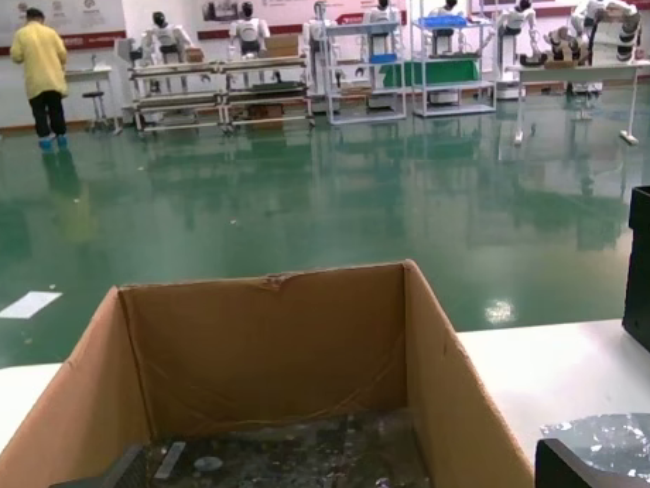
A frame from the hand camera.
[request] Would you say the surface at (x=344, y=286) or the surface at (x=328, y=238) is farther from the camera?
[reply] the surface at (x=328, y=238)
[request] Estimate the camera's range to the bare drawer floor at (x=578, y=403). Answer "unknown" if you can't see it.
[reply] unknown
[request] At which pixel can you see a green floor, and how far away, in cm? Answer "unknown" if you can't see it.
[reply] (x=300, y=207), 386 centimeters
